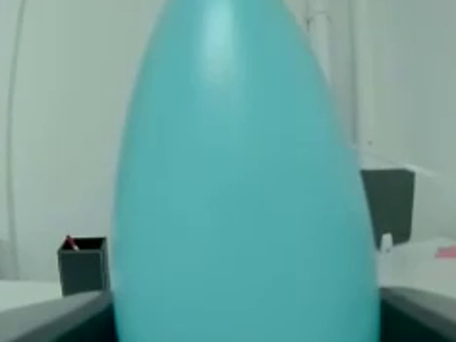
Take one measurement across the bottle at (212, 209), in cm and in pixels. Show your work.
Real size ≈ 5.8 cm
Edges: (115, 217), (363, 197)
Apparent size = √((363 - 115)² + (217 - 197)²) = 249 px
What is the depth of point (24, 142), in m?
0.722
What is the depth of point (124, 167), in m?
0.067
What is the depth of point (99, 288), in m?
0.492
